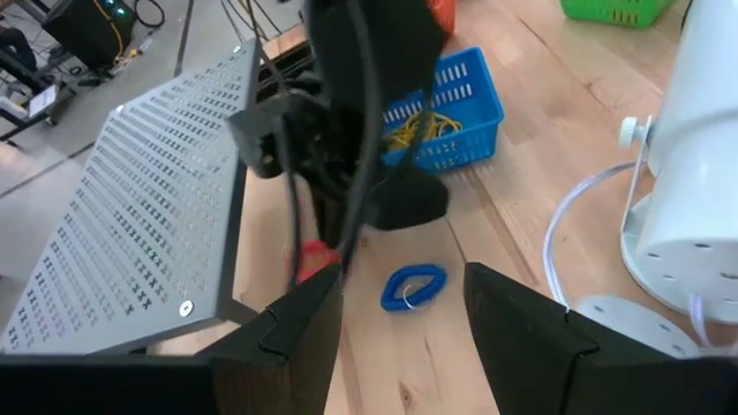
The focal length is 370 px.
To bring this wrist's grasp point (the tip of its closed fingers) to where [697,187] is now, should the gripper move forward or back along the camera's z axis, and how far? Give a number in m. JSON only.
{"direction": "forward", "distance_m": 0.042}

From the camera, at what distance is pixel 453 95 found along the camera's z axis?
0.409 metres

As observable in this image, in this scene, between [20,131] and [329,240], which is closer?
[329,240]

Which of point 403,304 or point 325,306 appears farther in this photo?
point 403,304

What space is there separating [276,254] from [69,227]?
0.190 meters

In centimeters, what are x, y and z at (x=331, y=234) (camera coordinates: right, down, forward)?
(-3.4, 2.0, 31.5)

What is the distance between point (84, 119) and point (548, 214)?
4090 millimetres

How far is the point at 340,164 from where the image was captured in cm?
26.4

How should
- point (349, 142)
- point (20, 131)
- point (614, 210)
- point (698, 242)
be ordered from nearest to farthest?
point (698, 242), point (349, 142), point (614, 210), point (20, 131)

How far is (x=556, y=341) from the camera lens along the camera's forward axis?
0.208 feet

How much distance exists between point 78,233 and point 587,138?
1.522 ft

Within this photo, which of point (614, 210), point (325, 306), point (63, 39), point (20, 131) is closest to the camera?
point (325, 306)

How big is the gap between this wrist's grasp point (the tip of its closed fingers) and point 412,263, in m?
0.233

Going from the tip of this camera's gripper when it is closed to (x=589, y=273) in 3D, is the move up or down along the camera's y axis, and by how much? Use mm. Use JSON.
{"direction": "down", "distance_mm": 28}

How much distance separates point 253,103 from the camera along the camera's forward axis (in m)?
0.340

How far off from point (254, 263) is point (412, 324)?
200 millimetres

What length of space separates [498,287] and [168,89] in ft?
1.488

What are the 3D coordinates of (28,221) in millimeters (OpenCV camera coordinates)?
(-2455, 78, 2634)

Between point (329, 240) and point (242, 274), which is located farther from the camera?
point (242, 274)

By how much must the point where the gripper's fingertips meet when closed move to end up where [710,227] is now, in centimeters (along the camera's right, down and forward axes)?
(11.9, -1.3, 3.1)

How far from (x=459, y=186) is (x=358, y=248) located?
0.383 feet

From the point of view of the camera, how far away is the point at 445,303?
1.009ft

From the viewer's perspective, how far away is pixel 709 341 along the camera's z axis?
0.739 feet

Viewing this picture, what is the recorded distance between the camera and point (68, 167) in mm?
2871

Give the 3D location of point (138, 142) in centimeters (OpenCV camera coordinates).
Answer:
(-23.9, -7.0, 38.0)

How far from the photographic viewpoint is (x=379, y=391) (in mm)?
291

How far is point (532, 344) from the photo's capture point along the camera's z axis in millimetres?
71
